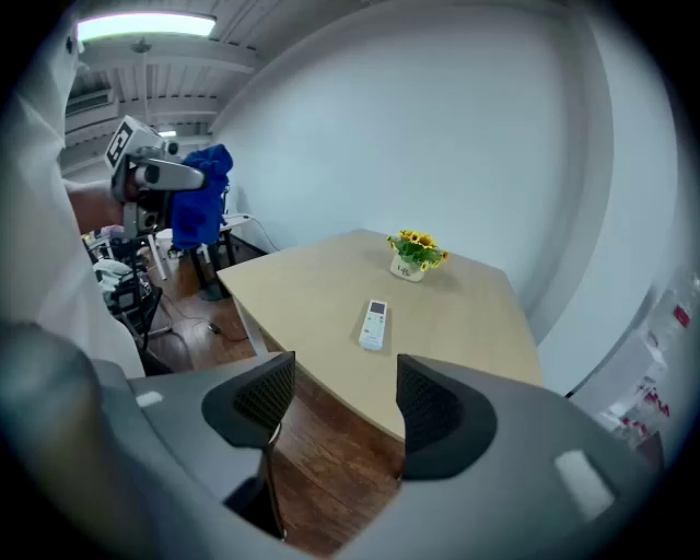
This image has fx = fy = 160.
Between the point at x=321, y=372 and the white remote control at x=374, y=325, which is further from where the shot was taken?
Answer: the white remote control at x=374, y=325
Now find how far the white remote control at x=374, y=325 is from the point at x=321, y=372. Round it.
Answer: about 6 inches
Distance between the point at x=483, y=322 and the point at x=430, y=245 please
Round it.
Answer: about 11 inches
Report the depth value at the point at x=212, y=290. Round it.
Answer: about 55 inches
How far is the point at x=335, y=224 located from the point at x=212, y=290? Round it.
Answer: about 55 inches
What depth would a depth sensor at the camera report for the point at x=430, y=245? Round it.
Answer: about 20 inches
